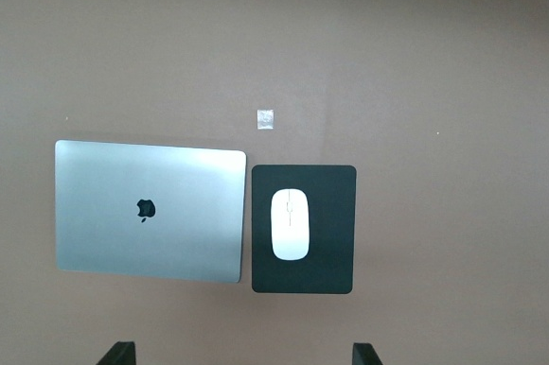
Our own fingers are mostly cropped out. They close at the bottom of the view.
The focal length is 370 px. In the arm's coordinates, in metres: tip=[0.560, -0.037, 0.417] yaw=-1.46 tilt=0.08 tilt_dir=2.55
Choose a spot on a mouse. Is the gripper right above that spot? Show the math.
Mouse: at (289, 201)
Where the gripper would land: (275, 212)
Offset right in the image ≈ 0.022 m
Offset up in the image ≈ 0.017 m
Image right, in the arm's axes = (cos(yaw), sin(yaw)) = (cos(-1.46), sin(-1.46)) = (0.111, -0.994)
Image up, in the arm's axes = (-sin(yaw), cos(yaw)) = (0.994, 0.111)
Move = offset right × image right + offset up × image up = 0.022 × (0.111, -0.994) + 0.017 × (0.994, 0.111) = (0.019, -0.020) m
Target = tip + move = (0.560, -0.037) + (0.019, -0.020) = (0.579, -0.057) m
Length of the move = √(0.019² + (-0.020)²) = 0.028 m
Lined up (within 0.02 m)? 0.028 ≥ 0.02, so no
